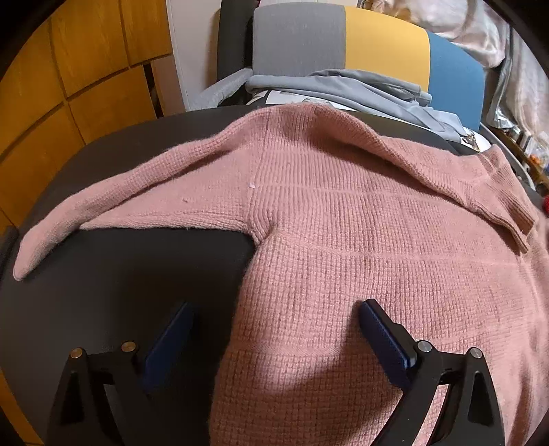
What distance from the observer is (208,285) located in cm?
12.4

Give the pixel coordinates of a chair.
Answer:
(384, 41)

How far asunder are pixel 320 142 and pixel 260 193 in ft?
0.295

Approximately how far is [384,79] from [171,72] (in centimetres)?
105.0

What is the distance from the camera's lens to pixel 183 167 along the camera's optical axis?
0.176 metres

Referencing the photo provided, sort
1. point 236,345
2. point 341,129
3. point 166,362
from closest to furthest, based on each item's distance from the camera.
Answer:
point 166,362 < point 236,345 < point 341,129

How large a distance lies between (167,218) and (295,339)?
12.9 centimetres

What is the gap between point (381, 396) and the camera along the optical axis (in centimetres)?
7.6

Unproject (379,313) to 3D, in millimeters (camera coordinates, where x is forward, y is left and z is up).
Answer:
(89, -52, -36)

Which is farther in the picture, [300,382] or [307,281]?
[307,281]

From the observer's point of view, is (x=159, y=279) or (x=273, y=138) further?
(x=273, y=138)

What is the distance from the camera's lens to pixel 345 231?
0.137m

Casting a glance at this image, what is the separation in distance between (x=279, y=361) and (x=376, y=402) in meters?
0.058

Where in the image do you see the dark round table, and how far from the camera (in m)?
(113,274), 0.127 m

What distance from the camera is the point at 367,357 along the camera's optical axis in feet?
0.297

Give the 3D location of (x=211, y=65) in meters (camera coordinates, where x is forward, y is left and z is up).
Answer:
(0.842, 0.335, 0.973)

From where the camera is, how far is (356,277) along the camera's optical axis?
0.119 m

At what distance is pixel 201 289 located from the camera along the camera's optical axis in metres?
0.122

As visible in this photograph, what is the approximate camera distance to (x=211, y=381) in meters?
0.092
